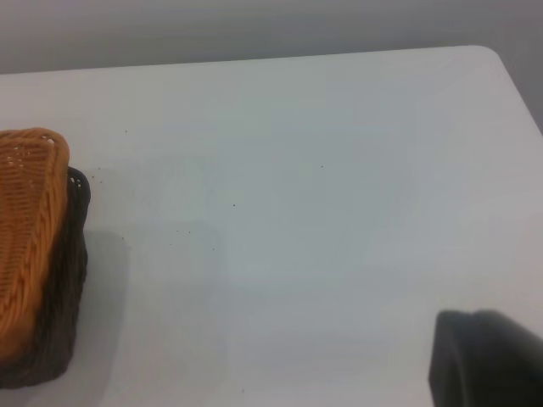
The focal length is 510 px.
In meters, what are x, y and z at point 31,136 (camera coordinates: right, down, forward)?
(-0.171, -0.052, 0.378)

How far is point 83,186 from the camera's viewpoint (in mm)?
392

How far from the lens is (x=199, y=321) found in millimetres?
409

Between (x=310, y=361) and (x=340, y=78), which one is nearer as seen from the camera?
(x=310, y=361)

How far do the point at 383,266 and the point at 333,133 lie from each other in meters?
0.165

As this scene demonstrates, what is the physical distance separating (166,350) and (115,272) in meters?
0.087

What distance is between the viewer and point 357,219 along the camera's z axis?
462mm

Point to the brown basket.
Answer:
[30,237]

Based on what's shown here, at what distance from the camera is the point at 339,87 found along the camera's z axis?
57.9cm

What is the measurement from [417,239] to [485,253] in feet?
0.180

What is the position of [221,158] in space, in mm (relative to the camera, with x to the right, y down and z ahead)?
(-46, -50, 517)

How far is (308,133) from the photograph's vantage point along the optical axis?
53.4 centimetres

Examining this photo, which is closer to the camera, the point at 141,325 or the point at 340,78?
the point at 141,325

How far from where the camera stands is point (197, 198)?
48.5cm

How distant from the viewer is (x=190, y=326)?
406 millimetres

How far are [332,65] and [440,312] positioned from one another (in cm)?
32.5

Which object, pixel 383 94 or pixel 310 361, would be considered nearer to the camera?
pixel 310 361

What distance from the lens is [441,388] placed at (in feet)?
0.390
